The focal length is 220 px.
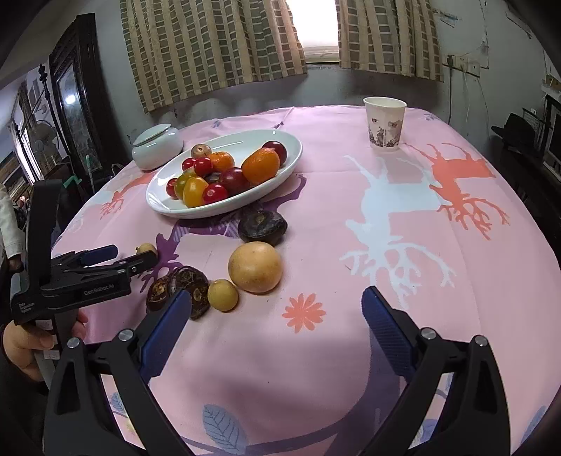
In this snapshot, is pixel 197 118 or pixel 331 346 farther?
pixel 197 118

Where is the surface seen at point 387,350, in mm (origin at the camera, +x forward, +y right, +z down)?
(79, 50, 56)

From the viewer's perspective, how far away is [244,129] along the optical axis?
18.99 inches

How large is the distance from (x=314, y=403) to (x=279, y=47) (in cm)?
101.4

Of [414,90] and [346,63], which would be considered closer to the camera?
[346,63]

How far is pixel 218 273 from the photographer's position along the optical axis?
0.198m

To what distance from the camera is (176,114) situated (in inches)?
40.61

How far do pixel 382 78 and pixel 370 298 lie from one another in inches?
40.97

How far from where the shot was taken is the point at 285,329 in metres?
0.150

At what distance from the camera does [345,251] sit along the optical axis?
0.191 metres

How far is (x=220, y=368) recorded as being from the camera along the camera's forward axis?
13.3 centimetres

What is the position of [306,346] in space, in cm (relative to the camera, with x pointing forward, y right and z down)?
(13.8, 2.0, 8.4)

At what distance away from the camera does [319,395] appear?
11.0cm

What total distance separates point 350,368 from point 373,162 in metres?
0.275

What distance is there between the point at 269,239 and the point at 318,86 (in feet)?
3.091

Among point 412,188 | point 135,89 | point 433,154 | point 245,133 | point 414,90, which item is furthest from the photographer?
point 135,89

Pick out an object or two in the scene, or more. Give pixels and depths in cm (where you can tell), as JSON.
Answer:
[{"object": "white oval plate", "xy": [290, 163]}, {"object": "white lidded jar", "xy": [158, 142], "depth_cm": 41.6}, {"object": "dark fruit", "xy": [262, 227], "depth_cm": 20.5}, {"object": "paper cup", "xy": [385, 123], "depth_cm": 27.3}, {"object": "larger yellow fruit", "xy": [255, 267], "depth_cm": 16.6}, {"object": "small yellow fruit", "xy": [146, 248]}]

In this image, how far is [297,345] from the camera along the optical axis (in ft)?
0.457
